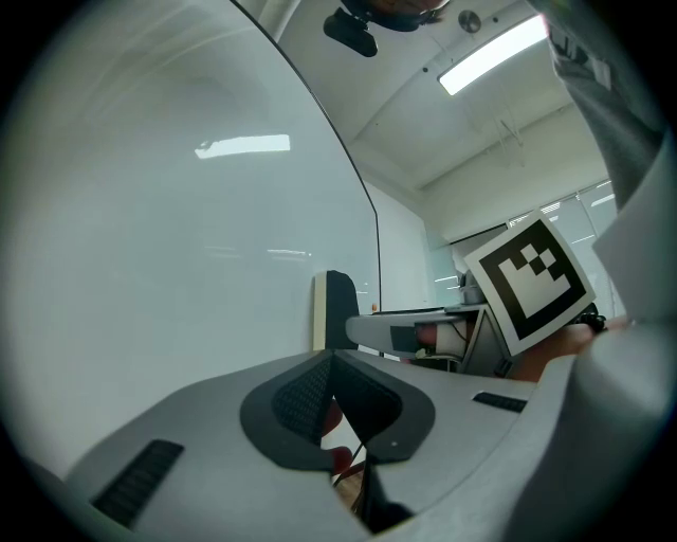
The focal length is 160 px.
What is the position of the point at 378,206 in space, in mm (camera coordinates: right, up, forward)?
(401, 631, 1493)

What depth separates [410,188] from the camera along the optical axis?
237.8 centimetres

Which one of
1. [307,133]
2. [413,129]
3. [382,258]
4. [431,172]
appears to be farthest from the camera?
[431,172]

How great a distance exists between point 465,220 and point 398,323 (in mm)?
2913

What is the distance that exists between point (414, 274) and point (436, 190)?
2017 mm

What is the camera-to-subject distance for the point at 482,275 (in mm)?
81

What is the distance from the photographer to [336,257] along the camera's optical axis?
0.965 ft

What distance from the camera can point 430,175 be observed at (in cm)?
225.1

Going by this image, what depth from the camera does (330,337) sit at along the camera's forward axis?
0.608 feet

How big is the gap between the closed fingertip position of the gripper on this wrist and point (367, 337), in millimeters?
43

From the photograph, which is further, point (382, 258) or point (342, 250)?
point (382, 258)

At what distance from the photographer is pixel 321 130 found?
29.1 cm

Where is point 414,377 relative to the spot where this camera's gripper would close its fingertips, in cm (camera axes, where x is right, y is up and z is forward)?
(2.9, 0.1, -4.5)

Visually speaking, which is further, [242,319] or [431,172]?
[431,172]

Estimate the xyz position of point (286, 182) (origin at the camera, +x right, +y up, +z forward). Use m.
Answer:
(-0.065, 0.111, 0.182)

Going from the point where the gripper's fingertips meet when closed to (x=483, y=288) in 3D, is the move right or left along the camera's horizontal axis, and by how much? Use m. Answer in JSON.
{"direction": "right", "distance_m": 0.084}

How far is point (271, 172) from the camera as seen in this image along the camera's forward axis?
0.519 ft

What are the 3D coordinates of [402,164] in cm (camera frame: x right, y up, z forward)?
(101.7, 166.7, 213.7)

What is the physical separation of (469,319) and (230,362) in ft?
0.590

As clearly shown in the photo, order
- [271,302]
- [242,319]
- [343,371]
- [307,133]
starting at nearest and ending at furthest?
[343,371]
[242,319]
[271,302]
[307,133]

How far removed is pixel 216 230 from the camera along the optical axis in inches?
4.05

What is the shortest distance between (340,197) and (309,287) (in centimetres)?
24.0

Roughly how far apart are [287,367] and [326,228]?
0.757ft

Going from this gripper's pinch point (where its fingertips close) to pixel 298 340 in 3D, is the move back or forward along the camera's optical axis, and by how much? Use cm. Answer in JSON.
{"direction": "forward", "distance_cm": 6.4}

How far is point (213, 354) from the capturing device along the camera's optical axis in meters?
0.089

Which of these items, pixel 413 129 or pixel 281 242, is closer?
pixel 281 242

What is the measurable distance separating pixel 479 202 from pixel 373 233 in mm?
2575
